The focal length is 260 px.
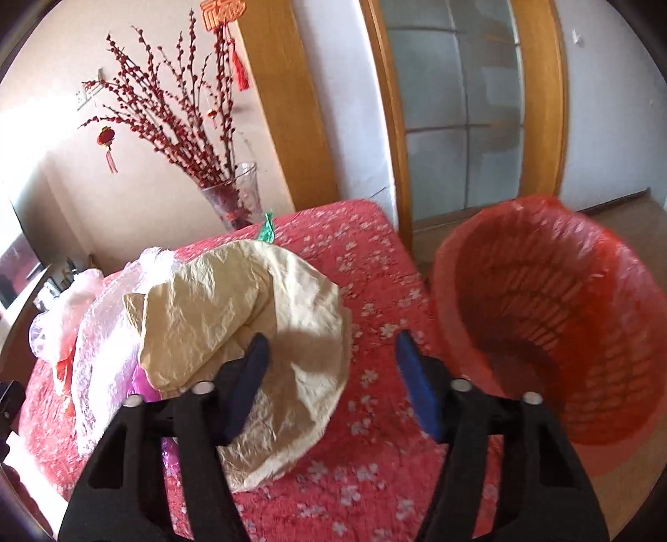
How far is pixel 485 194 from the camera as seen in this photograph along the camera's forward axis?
1.28 metres

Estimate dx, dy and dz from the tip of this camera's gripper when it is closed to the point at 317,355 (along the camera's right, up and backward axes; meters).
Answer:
(-0.008, -0.001, 0.020)

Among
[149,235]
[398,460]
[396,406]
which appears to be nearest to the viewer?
[398,460]

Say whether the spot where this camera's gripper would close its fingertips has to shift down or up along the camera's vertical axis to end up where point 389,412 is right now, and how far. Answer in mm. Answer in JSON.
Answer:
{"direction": "down", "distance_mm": 46}

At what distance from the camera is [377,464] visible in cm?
10.9

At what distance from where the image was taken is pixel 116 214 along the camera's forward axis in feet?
2.40

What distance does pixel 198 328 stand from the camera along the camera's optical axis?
0.378 ft

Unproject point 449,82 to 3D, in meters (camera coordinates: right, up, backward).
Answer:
(0.545, 0.879, -0.868)

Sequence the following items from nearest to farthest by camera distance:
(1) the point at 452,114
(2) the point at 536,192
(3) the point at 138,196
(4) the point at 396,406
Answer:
(4) the point at 396,406
(3) the point at 138,196
(1) the point at 452,114
(2) the point at 536,192

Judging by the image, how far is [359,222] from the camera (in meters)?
0.29

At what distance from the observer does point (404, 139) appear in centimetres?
75.0

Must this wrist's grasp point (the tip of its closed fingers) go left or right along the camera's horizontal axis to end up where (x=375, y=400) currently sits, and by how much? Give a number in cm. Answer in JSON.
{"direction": "right", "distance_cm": 2.4}

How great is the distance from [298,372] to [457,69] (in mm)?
1359

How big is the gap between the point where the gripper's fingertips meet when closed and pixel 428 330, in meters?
0.08

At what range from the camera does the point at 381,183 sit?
86.0 cm

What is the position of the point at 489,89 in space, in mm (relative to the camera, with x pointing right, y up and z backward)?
(795, 922, -878)

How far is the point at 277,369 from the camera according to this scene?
0.12m

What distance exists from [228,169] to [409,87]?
2.987 feet

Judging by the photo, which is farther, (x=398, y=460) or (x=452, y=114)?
(x=452, y=114)

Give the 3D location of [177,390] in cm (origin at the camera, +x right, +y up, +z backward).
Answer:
(-8.2, -6.3, -10.8)

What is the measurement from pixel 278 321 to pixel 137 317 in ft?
0.30

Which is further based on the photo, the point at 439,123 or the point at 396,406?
the point at 439,123

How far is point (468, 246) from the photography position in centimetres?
21.1

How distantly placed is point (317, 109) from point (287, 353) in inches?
29.21

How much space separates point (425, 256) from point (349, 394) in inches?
46.67

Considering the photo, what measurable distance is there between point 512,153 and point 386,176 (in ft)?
3.18

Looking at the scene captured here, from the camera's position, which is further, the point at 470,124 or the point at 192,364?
the point at 470,124
